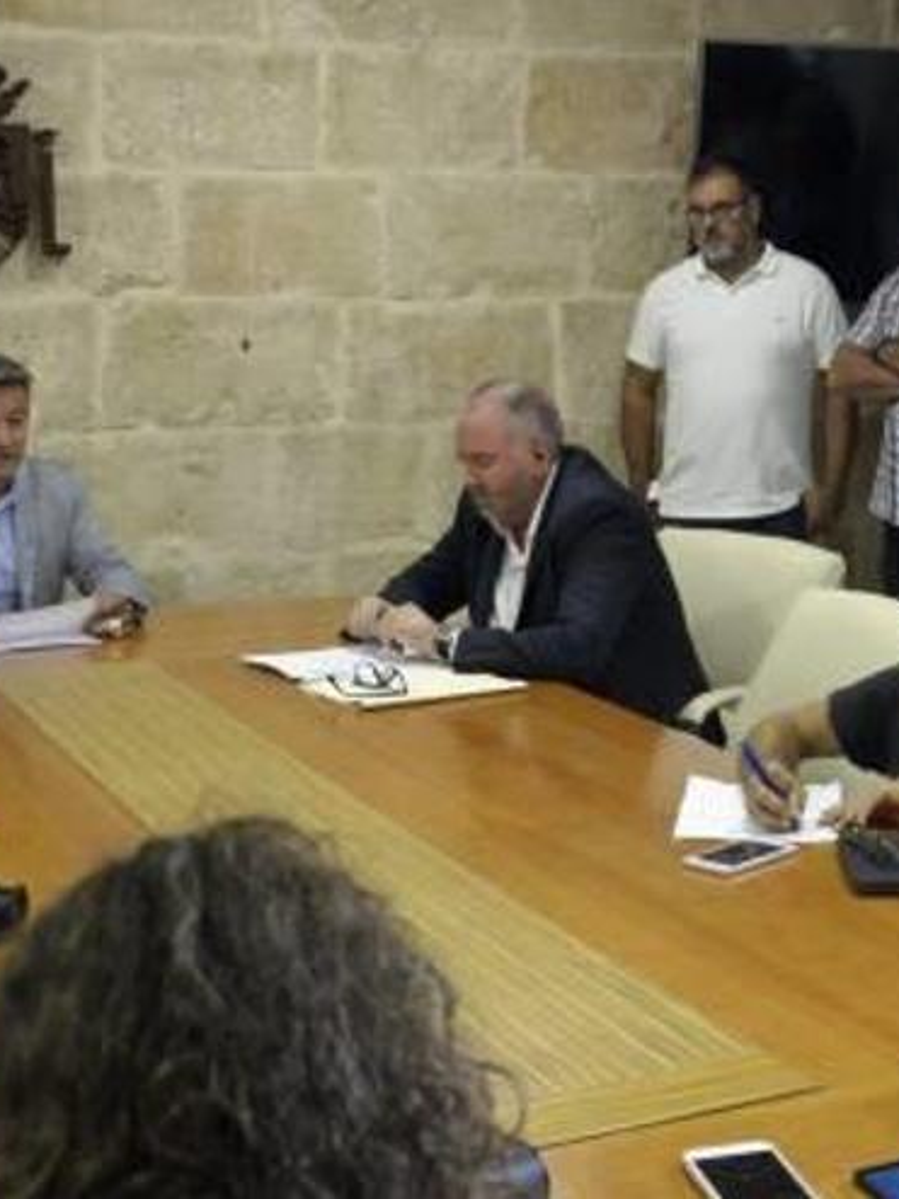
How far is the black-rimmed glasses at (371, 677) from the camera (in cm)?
339.3
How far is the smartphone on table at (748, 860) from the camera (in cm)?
244.9
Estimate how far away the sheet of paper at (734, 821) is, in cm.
262.1
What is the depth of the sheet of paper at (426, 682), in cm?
339.1
